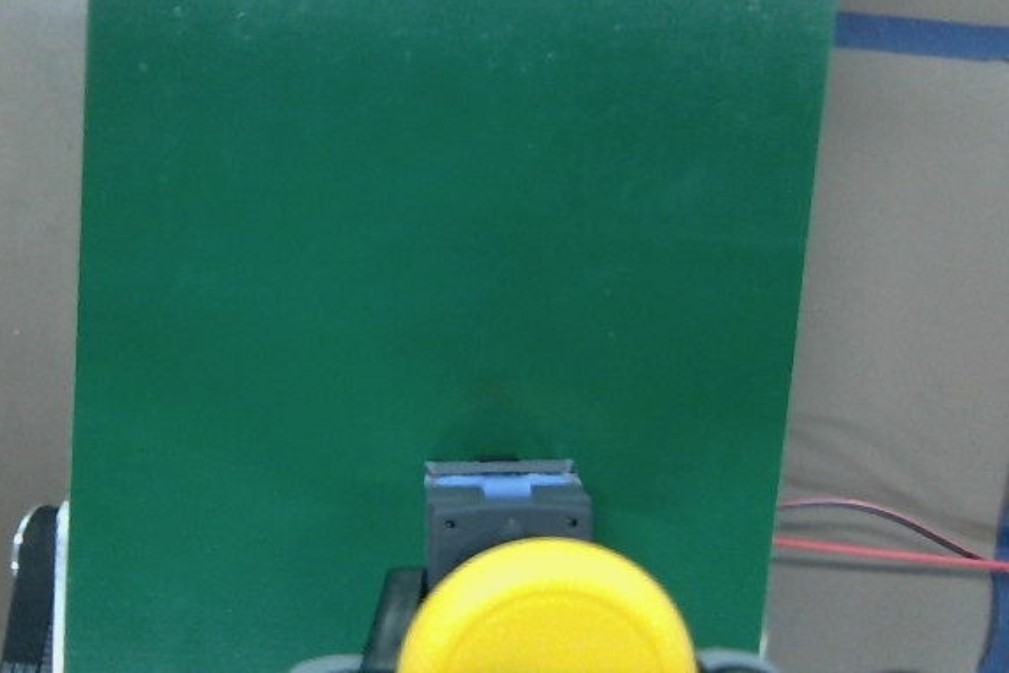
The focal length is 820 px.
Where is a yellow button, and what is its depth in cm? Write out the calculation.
Pixel: (546, 642)
Opposite edges: (405, 641), (690, 641)
Apparent size = 690 − 405 = 285 px
Actual size ≈ 4.1 cm
Depth = focal length × actual size ÷ apparent size = 820 × 4.1 ÷ 285 = 11.8 cm
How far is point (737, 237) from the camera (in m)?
0.164
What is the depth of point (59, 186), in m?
0.241
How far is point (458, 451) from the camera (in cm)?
17.1
